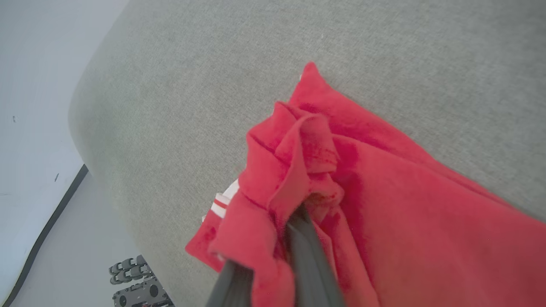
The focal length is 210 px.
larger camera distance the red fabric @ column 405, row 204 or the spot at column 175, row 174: The spot at column 175, row 174
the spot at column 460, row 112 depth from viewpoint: 0.132 m
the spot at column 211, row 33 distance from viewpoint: 0.246 m
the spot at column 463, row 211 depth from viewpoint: 0.113 m
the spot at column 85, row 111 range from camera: 0.329 m
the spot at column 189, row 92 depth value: 0.233 m
